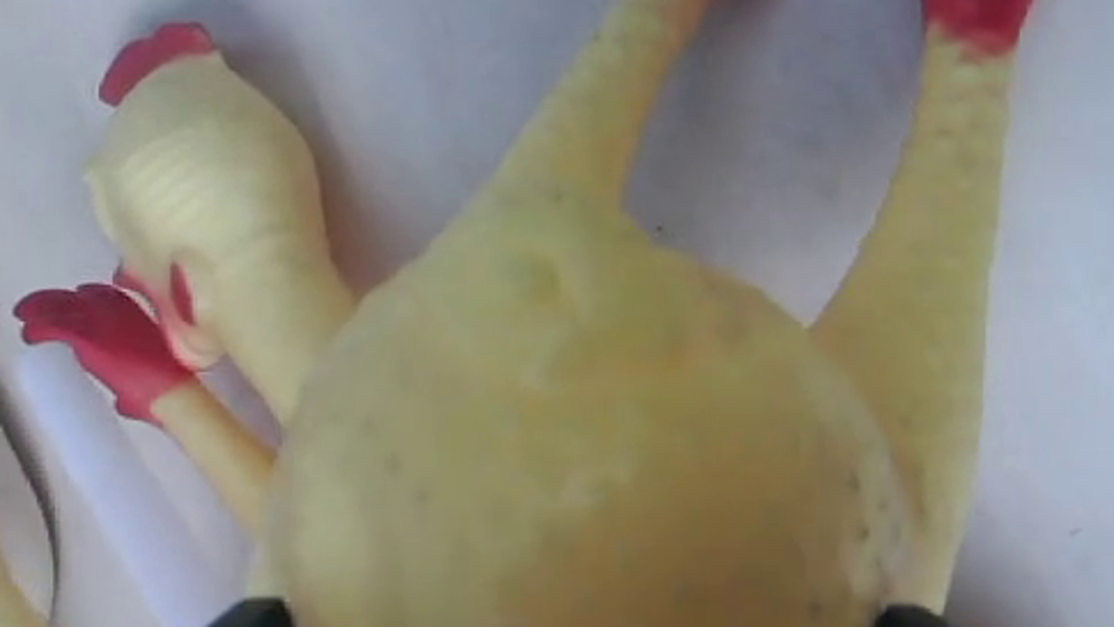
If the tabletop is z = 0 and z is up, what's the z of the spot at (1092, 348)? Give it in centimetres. 0.0 centimetres
